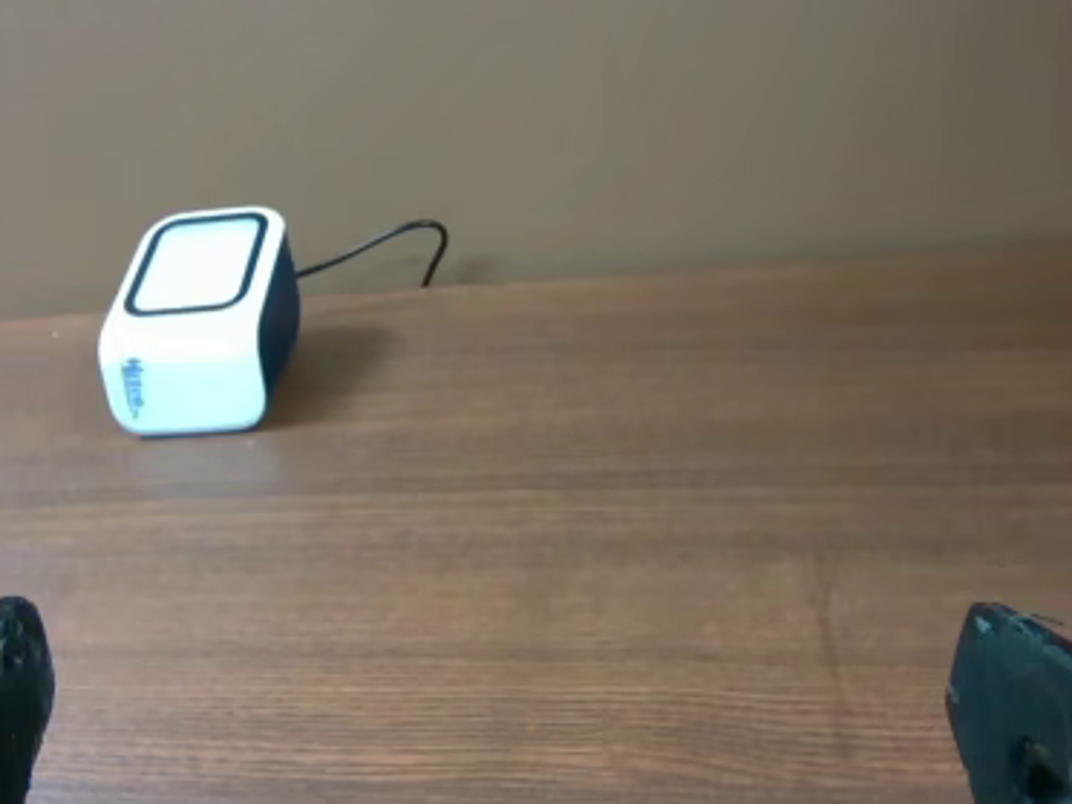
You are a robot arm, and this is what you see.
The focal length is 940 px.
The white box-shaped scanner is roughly 4.0 inches across.
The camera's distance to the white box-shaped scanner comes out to 19.2 inches.
